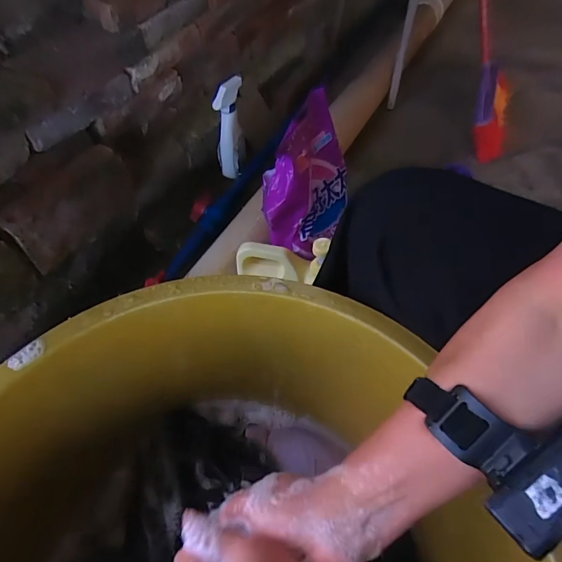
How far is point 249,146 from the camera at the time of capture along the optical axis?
0.989 meters

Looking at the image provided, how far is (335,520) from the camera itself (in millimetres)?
254

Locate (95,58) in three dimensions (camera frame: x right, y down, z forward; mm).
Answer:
(-337, -404, 705)

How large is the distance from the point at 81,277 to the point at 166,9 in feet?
1.841

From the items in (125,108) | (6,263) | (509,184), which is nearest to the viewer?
(6,263)

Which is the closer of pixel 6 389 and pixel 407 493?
pixel 407 493

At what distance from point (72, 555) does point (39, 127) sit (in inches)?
23.75

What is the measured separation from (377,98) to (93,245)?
843 mm

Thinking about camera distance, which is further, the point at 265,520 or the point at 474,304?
the point at 474,304

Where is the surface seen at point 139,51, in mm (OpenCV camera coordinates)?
(-270, -438, 742)

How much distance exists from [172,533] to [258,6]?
1.233 m

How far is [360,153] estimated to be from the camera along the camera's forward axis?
1054 millimetres

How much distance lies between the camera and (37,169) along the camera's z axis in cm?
60.4

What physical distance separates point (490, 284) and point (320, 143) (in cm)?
48.0

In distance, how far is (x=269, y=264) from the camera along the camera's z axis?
588 millimetres

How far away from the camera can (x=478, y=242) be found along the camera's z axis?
1.075ft

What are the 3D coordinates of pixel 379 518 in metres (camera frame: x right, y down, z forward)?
(0.064, 0.154, 0.252)

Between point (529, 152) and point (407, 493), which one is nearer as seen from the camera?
point (407, 493)

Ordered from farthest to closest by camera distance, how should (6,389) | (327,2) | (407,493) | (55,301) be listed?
(327,2) > (55,301) > (6,389) > (407,493)

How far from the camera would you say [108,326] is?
361 millimetres

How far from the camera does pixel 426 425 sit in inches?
9.87

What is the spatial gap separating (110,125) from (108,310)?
0.513 meters

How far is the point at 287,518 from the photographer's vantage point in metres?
0.259
